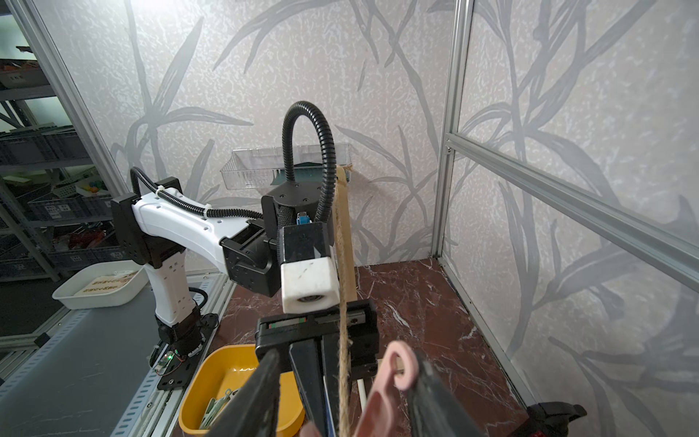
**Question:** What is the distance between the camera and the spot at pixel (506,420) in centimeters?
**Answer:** 46.6 centimetres

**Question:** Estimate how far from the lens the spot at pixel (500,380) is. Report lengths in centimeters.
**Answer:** 52.4 centimetres

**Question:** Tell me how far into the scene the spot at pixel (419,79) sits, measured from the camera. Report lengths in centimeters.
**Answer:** 67.8 centimetres

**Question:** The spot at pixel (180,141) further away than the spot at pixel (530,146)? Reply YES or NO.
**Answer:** YES

